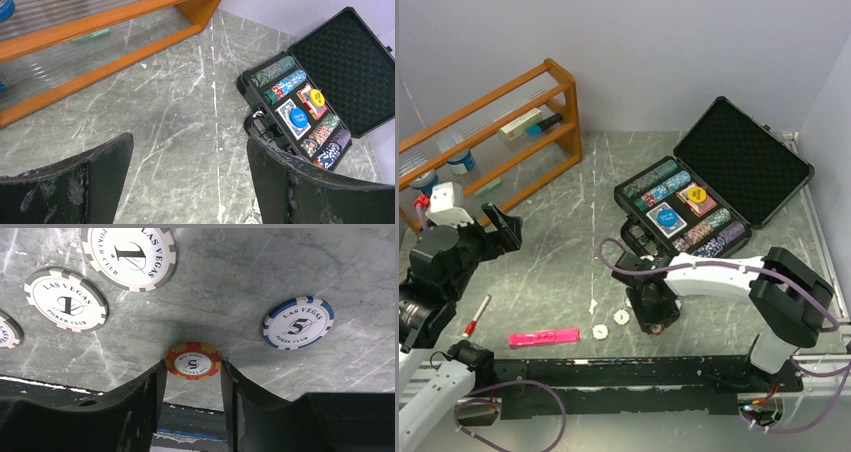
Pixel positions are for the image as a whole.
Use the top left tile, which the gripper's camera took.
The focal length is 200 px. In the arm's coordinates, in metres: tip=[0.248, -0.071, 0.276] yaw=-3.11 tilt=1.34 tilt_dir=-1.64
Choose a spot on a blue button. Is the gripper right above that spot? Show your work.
Blue button: at (298, 117)
Going straight down, the gripper lands at: (137, 176)
Offset right in the image ≈ 0.351 m
Offset up in the image ≈ 0.148 m
Image right, in the arm's axes = (cos(yaw), sin(yaw)) = (cos(-3.11), sin(-3.11)) = (-1.000, -0.032)
Image up, in the arm's axes = (-sin(yaw), cos(yaw)) = (0.032, -1.000)
Move = offset right · image right + offset up · image up = 0.351 · (-1.000, -0.032) + 0.148 · (0.032, -1.000) = (-0.346, -0.159) m
Goal = tip + move = (0.248, -0.071) + (-0.346, -0.159) = (-0.098, -0.230) m
Distance to move = √((-0.346)² + (-0.159)²) = 0.381 m
Lined up (within 0.02 m)? 0.381 ≥ 0.02, so no
